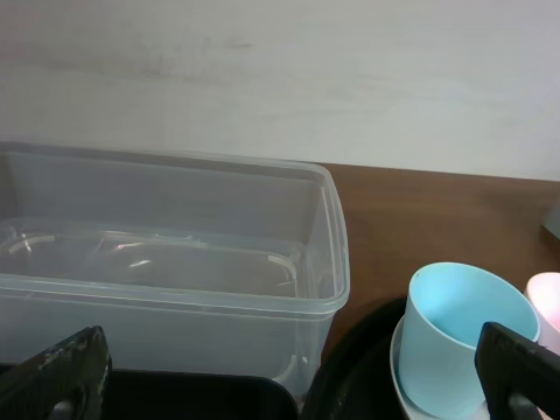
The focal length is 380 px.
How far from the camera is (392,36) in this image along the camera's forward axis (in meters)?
0.54

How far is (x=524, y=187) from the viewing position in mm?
624

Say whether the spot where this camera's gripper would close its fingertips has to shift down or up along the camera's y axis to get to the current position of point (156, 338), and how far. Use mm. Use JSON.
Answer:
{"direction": "down", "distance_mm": 40}

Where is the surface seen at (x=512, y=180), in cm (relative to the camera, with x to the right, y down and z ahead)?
(40.8, -5.2, 64.4)

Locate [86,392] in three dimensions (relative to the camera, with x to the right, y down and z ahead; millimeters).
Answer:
(-44, 41, 87)

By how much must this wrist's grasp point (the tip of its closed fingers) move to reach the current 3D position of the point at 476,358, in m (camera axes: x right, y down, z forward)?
(0.048, 0.005, 0.000)

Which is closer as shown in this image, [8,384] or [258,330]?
[8,384]

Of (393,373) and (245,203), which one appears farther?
(245,203)

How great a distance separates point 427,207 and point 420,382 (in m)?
0.34

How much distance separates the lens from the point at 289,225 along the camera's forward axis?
1.257 ft

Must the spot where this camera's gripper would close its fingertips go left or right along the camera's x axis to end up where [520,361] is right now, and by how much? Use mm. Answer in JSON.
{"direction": "right", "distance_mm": 47}

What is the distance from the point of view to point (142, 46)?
541mm

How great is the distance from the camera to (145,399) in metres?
0.24

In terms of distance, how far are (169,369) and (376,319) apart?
169 mm

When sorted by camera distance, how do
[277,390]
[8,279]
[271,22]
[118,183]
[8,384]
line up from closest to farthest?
[8,384] → [8,279] → [277,390] → [118,183] → [271,22]

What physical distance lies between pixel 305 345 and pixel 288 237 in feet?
0.58

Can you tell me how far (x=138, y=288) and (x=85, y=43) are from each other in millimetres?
476

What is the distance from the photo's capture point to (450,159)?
636 mm

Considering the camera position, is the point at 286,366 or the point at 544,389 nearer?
the point at 544,389

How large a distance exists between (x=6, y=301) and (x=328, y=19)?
0.50 m

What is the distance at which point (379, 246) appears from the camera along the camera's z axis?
44.0cm

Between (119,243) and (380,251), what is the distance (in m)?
0.28

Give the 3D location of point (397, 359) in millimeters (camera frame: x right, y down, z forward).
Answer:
(83, 106, 264)

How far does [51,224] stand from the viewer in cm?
39.8

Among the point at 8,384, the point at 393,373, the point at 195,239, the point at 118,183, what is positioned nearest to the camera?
the point at 8,384

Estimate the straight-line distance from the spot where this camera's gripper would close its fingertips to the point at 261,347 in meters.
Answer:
0.14

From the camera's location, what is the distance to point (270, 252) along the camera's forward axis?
39.9 cm
